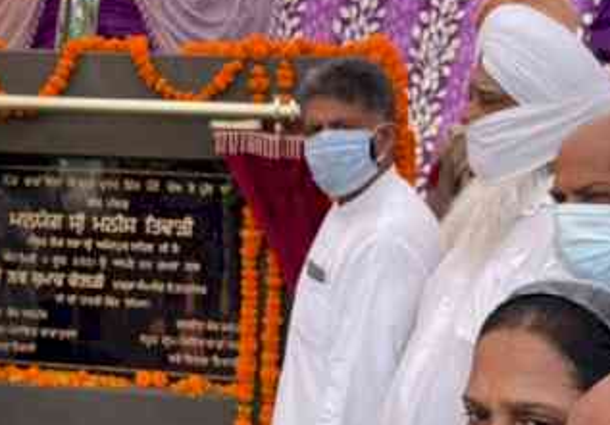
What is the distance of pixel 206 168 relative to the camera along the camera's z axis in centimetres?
366

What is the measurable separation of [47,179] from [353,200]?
101 centimetres

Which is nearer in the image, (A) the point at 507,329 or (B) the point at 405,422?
(A) the point at 507,329

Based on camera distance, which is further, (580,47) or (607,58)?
(607,58)

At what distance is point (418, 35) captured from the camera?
6.98 meters

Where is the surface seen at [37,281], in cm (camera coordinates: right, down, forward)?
(-80, 21, 374)

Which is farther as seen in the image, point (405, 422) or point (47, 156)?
point (47, 156)

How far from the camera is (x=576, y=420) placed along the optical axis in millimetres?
1065

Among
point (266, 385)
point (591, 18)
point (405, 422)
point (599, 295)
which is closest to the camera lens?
point (599, 295)

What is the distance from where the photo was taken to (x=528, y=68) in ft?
9.36

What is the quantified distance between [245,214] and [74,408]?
78 cm

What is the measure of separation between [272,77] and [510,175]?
937 millimetres

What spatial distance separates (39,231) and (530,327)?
7.41 ft

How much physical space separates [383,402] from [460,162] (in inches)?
47.6

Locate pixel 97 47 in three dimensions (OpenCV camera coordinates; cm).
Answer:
(-60, -48, 366)

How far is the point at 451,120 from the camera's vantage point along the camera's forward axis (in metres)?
6.88

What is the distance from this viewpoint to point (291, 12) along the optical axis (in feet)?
23.5

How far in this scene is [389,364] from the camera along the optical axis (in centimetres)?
303

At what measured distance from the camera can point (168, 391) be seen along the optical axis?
12.0ft

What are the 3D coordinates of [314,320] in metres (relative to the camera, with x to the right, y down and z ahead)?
(0.02, 0.28, 3.21)

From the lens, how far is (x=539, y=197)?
283 centimetres

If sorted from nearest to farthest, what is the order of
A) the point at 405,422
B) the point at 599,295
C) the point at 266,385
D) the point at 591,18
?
1. the point at 599,295
2. the point at 405,422
3. the point at 266,385
4. the point at 591,18

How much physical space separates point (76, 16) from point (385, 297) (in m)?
4.39
